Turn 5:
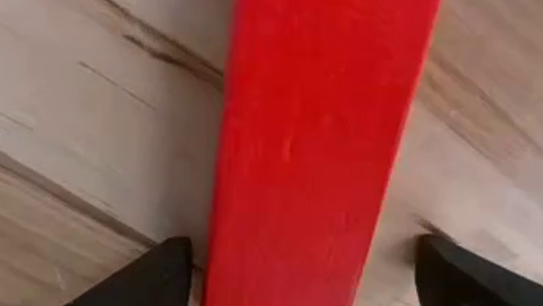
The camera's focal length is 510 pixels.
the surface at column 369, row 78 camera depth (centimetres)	8
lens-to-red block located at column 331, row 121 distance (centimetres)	8
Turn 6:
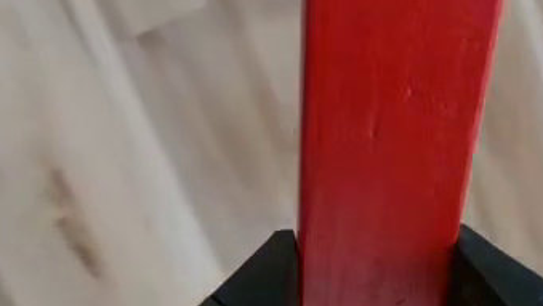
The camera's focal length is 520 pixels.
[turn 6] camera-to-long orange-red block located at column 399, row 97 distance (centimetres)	8
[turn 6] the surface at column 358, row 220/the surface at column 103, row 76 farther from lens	surface at column 103, row 76
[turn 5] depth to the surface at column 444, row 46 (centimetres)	9
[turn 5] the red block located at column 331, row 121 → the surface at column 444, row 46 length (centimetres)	3
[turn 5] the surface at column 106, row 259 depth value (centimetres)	11
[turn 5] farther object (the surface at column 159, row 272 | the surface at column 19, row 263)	surface at column 19, row 263
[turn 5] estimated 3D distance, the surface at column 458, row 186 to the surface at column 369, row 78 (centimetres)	4
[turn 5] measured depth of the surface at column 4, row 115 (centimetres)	9
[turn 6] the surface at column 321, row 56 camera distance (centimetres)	8
